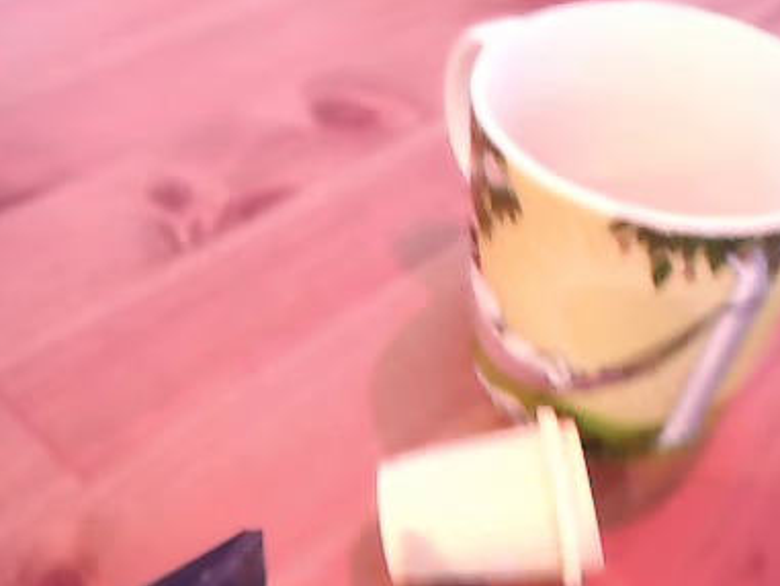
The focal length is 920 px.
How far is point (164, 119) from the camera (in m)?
0.300
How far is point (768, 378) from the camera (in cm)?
25.2
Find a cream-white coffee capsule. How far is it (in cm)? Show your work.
Location: (492, 505)
Opposite edges: (382, 539), (593, 496)
Apparent span = sqrt((593 - 382)**2 + (539 - 496)**2) = 215 px
Actual span ~ 4.4 cm
Distance from the camera = focal length * actual span / apparent span = 920 * 4.4 / 215 = 18.8 cm
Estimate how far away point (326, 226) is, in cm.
27.4
